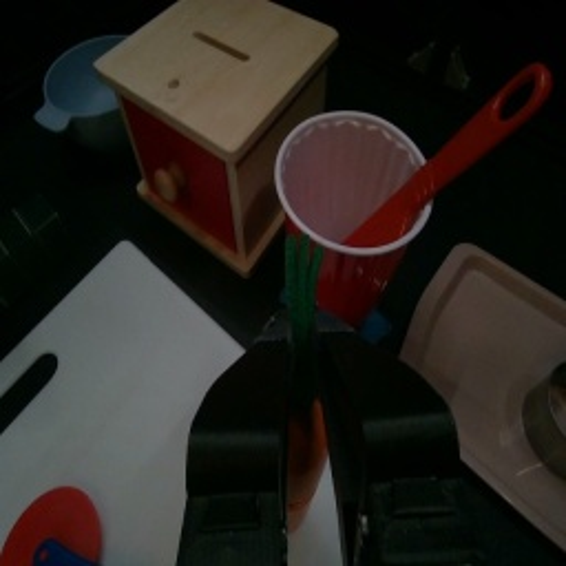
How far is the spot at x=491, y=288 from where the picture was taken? about 326 mm
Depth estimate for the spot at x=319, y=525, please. about 237 mm
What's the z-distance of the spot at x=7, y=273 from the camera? about 305 mm
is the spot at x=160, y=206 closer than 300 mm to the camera no
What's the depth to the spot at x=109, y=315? about 317 mm
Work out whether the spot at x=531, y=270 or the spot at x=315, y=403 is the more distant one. the spot at x=531, y=270
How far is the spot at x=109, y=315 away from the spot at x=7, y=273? about 90 mm
